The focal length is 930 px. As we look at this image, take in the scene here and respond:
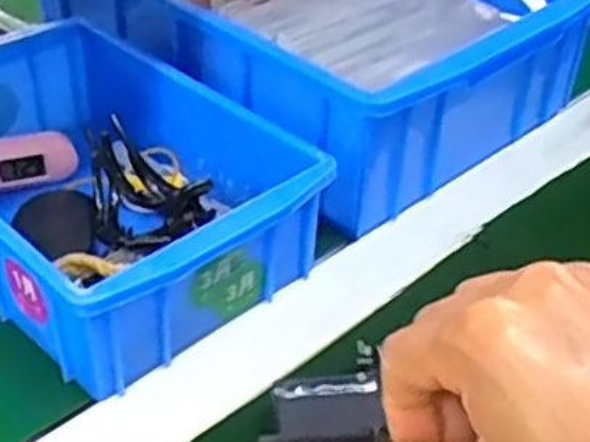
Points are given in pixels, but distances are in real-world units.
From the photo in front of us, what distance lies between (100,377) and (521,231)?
0.22 m

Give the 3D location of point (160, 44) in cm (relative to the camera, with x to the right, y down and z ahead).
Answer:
(-7.2, -9.6, 50.2)

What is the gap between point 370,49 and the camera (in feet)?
1.50

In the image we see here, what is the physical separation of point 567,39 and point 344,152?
15.6 cm

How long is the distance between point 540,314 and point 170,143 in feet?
0.89

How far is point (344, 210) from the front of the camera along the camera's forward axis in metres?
0.45

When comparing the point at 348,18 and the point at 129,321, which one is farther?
the point at 348,18

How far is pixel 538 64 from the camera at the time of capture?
493 mm

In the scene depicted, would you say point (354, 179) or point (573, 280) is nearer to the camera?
point (573, 280)

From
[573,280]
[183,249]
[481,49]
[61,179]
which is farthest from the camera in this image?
[61,179]

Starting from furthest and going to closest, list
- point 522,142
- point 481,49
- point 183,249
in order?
1. point 522,142
2. point 481,49
3. point 183,249

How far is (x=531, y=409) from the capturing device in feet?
0.76

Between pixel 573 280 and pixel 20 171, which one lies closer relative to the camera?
pixel 573 280

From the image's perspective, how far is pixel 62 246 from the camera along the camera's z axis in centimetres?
42.6

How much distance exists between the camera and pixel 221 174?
45.4cm

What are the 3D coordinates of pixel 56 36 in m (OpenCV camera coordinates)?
(-0.124, -0.096, 0.487)

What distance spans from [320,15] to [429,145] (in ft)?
0.29

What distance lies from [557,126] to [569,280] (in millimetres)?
310

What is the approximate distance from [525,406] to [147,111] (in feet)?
0.98

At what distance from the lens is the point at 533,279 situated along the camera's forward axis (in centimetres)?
25.1

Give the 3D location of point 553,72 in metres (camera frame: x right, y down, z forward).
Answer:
(0.144, -0.083, 0.513)

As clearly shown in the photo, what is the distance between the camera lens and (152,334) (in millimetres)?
362

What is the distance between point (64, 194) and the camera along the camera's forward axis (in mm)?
451
